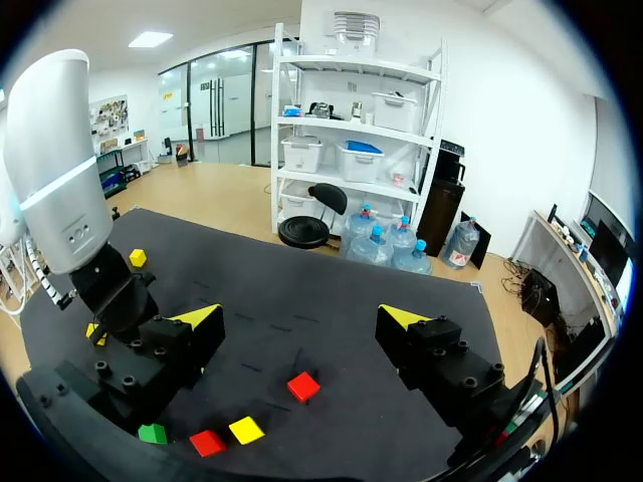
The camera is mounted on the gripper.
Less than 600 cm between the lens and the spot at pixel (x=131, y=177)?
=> Yes.
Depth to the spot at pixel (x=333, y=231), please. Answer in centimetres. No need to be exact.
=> 158 cm.
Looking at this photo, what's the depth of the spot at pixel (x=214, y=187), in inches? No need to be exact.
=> 105 in.
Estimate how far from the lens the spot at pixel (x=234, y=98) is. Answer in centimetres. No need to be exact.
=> 290 cm.
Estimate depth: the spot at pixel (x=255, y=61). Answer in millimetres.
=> 2449 mm.
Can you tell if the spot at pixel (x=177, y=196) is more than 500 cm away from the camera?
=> No.
